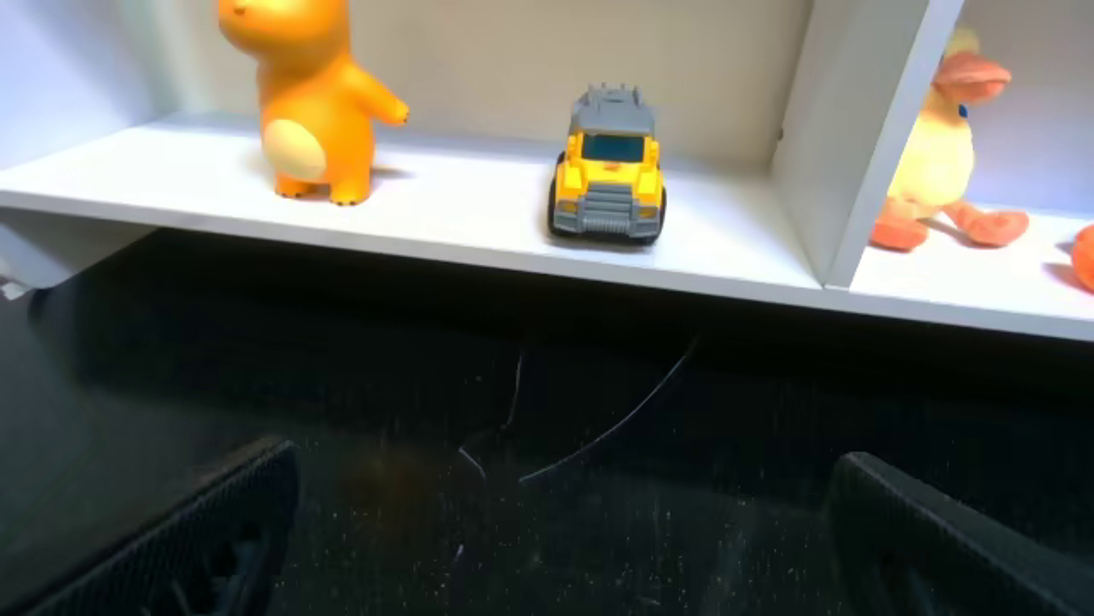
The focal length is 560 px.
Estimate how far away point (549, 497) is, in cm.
27.7
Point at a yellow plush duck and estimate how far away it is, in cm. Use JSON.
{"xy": [932, 177], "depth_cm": 31.7}
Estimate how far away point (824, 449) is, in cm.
30.9
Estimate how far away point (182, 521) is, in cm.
7.1
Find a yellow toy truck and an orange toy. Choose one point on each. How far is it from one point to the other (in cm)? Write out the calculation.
Yellow toy truck: pixel (605, 202), depth ≈ 28.5 cm
Orange toy: pixel (325, 100), depth ≈ 31.1 cm
Gap in the image plane ≈ 16.7 cm
Depth gap = 31.1 - 28.5 = 2.6 cm
Total distance = √(gap in the image plane² + depth gap²) = √(16.7² + 2.6²) = 16.9 cm
